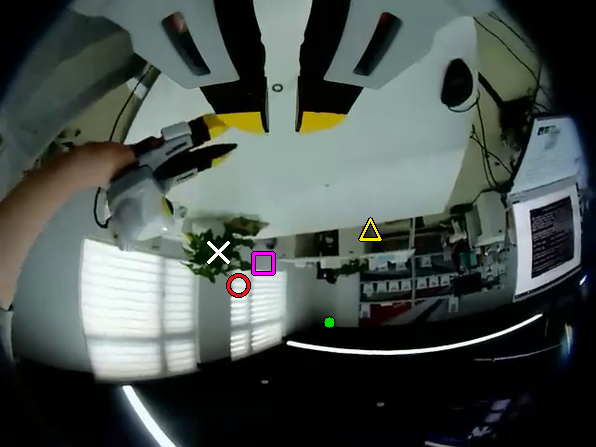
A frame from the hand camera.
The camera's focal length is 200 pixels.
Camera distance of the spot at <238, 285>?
Somewhere near 3.46 m.
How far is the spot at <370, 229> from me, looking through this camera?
Estimated at 3.72 m.
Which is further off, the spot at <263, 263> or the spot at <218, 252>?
The spot at <263, 263> is the farther one.
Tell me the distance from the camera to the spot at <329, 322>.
Estimated at 5.35 m.
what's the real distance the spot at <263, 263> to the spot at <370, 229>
roughly 2.38 m
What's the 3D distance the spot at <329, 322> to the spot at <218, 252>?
Just about 5.57 m.
